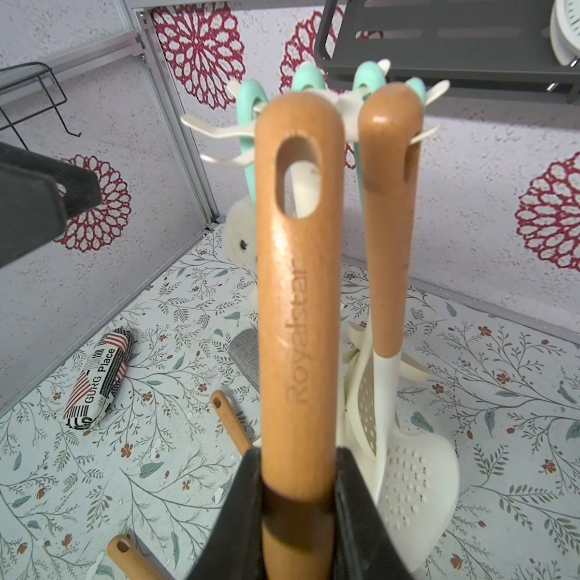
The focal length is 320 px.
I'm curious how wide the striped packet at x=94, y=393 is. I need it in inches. I'd put it at 2.5 in.
